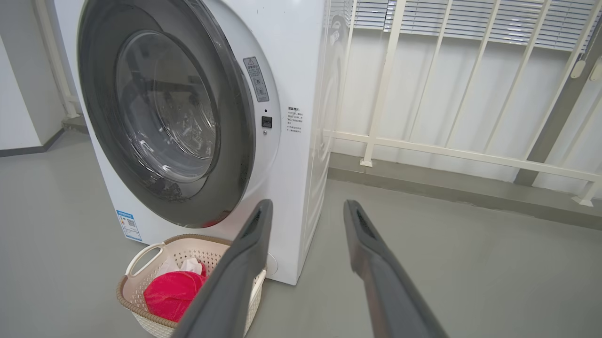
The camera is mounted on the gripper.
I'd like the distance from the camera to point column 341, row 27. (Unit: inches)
21.2in

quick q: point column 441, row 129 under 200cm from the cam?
yes

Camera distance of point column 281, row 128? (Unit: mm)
456mm

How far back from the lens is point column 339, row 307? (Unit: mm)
628mm

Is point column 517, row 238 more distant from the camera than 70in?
no

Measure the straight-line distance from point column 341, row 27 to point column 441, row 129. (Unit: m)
1.077m

